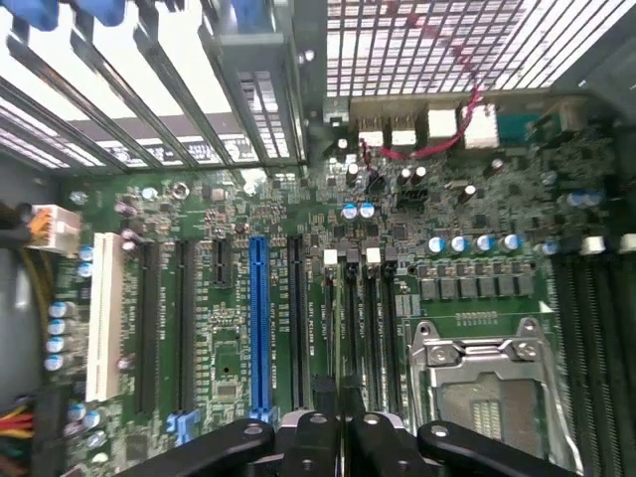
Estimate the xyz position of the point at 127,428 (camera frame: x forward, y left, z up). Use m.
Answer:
(0.205, 0.100, -0.098)

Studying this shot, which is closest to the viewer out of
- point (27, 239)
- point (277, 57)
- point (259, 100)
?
point (277, 57)

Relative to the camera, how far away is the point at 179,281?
0.706 ft

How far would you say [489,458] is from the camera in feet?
0.265

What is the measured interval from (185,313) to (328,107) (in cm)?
13.4

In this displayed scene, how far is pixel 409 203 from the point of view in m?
0.218

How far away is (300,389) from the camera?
0.672ft

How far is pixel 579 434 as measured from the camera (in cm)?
19.8

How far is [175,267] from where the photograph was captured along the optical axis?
219 mm

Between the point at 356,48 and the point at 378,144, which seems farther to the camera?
the point at 378,144

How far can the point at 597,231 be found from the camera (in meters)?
0.217

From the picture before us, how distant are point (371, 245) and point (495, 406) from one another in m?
0.105

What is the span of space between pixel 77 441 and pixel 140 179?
0.146 meters

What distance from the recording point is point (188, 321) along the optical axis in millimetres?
213

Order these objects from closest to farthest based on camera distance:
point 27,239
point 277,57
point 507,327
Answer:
point 277,57 → point 27,239 → point 507,327

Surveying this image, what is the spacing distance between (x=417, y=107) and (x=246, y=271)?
0.127 m

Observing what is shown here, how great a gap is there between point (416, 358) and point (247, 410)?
0.093 meters

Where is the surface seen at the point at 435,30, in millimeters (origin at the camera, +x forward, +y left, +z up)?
(149, -45, 82)

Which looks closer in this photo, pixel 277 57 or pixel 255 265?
pixel 277 57

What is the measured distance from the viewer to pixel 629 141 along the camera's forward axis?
215 mm

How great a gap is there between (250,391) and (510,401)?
13.5cm

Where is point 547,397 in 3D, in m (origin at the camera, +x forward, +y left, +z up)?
(0.200, -0.119, -0.080)

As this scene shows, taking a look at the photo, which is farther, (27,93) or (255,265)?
(255,265)
